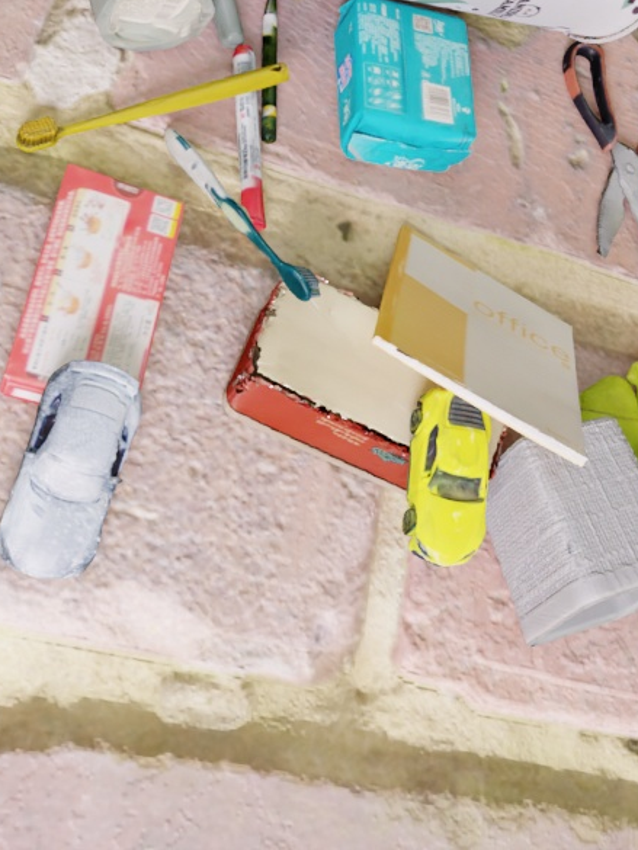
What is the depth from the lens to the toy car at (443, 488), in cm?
77.7
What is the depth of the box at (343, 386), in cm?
82.5
